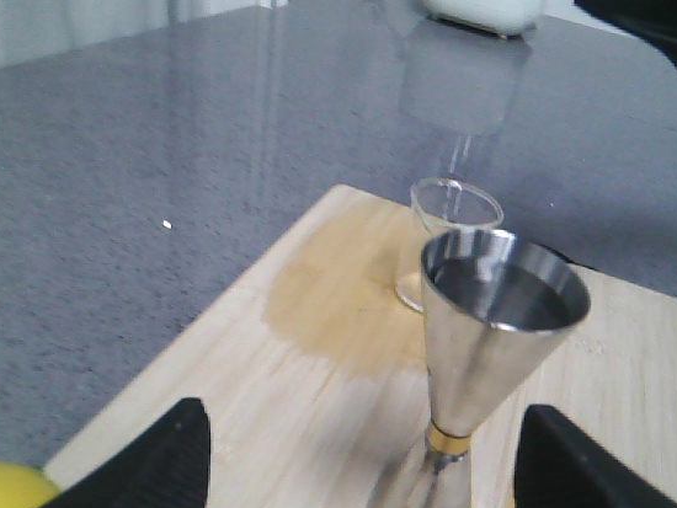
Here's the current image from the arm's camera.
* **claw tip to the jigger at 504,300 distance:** 8 centimetres.
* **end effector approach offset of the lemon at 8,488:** 3 centimetres.
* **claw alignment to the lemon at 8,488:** Left by 9 centimetres, down by 4 centimetres.
